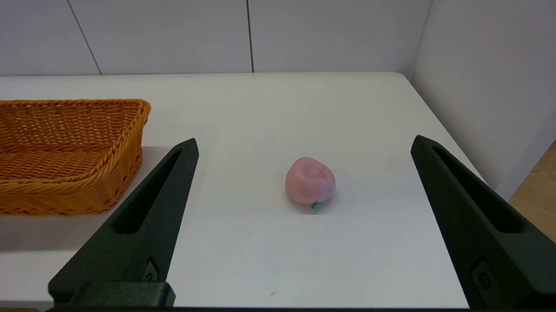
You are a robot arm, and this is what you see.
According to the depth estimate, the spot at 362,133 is 472 mm from the camera.
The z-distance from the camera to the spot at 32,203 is 316 mm.
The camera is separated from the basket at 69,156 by 436 mm.
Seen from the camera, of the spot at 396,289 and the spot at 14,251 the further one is the spot at 14,251.
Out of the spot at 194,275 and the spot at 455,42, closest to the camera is the spot at 194,275.
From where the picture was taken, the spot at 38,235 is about 324 mm away.
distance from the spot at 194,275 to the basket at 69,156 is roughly 313 mm
